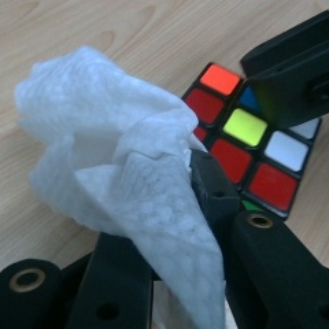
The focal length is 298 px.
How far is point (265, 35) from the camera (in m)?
0.24
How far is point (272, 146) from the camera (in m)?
0.11
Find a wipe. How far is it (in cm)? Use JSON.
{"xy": [125, 170], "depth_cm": 7.3}
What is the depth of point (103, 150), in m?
0.09
